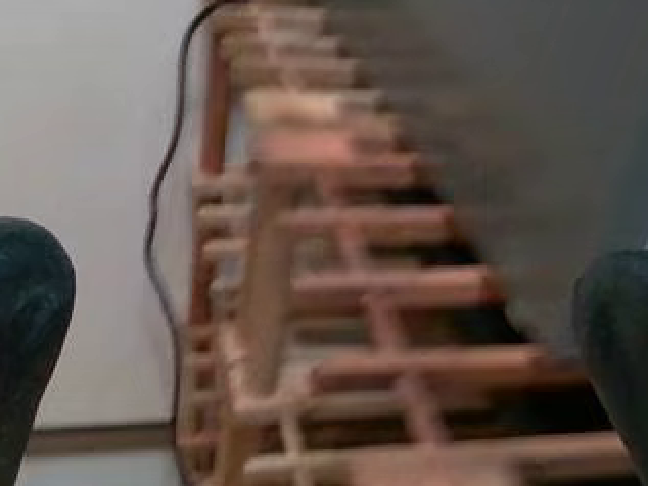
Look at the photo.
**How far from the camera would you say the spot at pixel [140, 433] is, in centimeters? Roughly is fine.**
100 cm.

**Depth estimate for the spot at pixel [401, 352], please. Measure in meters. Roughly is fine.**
0.35 m.

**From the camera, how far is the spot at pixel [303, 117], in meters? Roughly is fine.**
0.47 m.

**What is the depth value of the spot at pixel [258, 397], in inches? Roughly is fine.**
18 in.

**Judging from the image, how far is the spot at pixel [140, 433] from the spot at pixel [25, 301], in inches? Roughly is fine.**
38 in.

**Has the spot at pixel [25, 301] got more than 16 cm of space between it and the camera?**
No.

